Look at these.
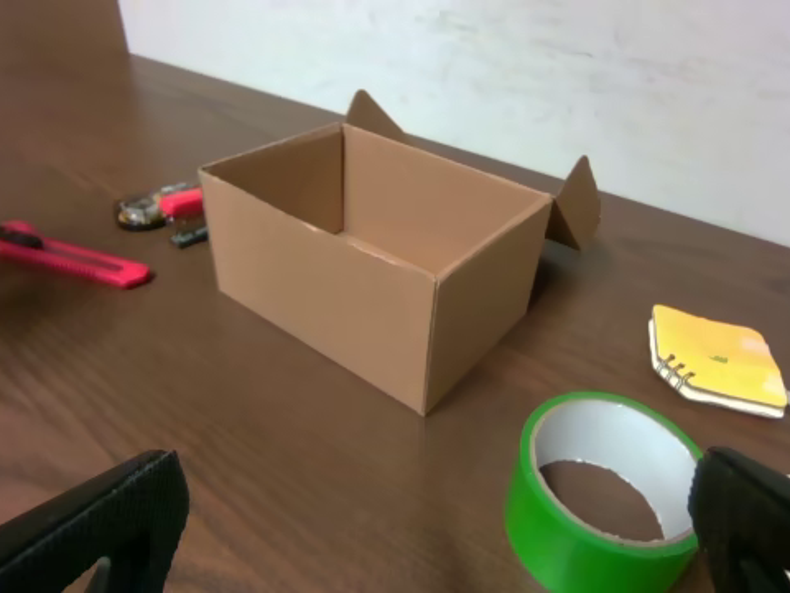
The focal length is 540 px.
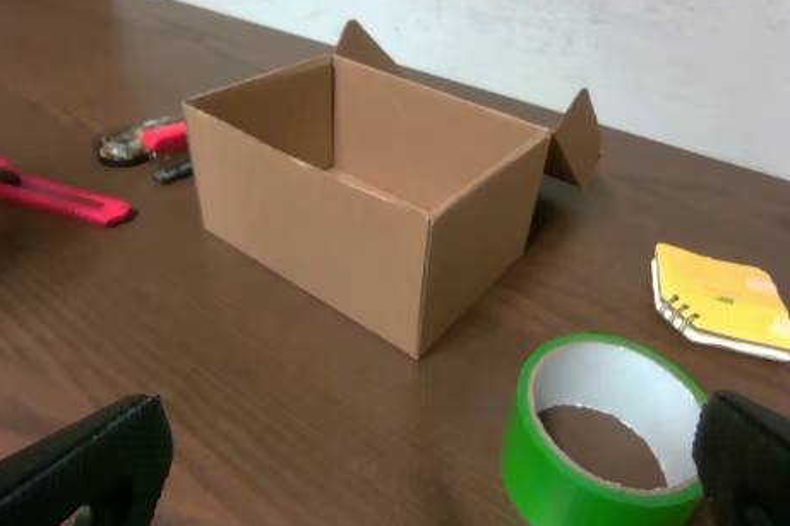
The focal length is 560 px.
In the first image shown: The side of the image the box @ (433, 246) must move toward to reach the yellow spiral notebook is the right.
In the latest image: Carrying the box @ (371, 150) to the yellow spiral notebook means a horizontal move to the right in the frame.
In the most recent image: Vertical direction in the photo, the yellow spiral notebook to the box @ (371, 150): up.
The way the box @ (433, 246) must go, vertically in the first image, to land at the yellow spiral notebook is down.
